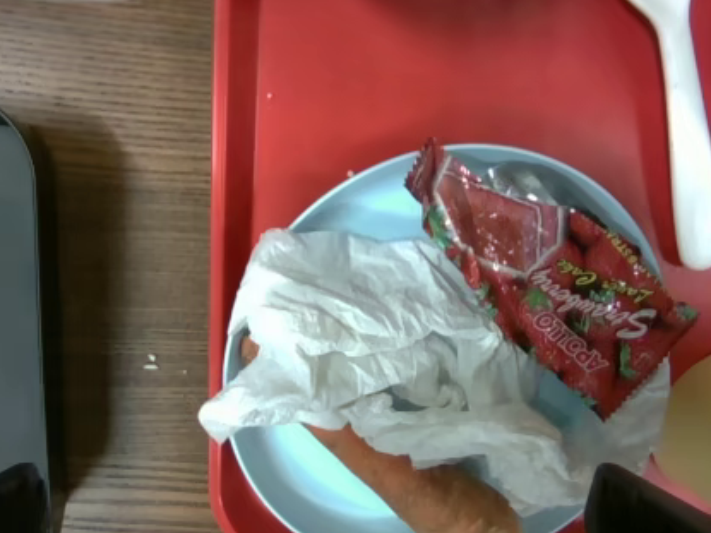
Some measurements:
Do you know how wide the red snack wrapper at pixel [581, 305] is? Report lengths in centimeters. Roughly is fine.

about 5 cm

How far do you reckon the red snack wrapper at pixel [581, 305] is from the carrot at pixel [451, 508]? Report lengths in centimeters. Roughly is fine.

about 10 cm

